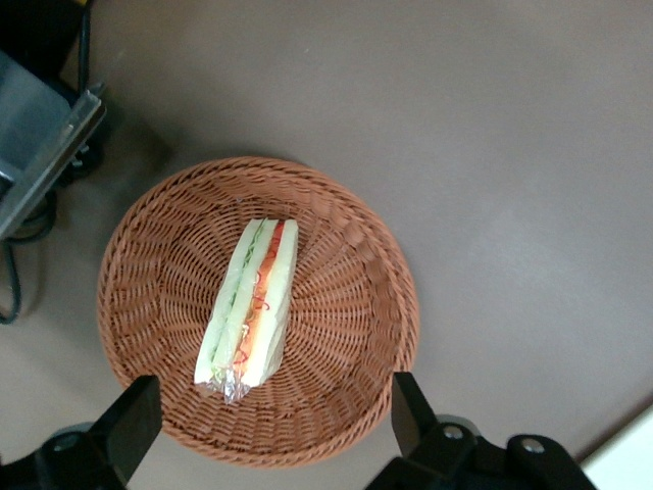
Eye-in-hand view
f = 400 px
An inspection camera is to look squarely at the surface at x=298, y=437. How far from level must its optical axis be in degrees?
30
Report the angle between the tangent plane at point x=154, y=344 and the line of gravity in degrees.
31
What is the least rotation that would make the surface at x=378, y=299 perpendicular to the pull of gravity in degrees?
61
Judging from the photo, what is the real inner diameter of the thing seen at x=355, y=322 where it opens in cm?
27.2
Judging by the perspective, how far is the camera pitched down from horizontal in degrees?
78
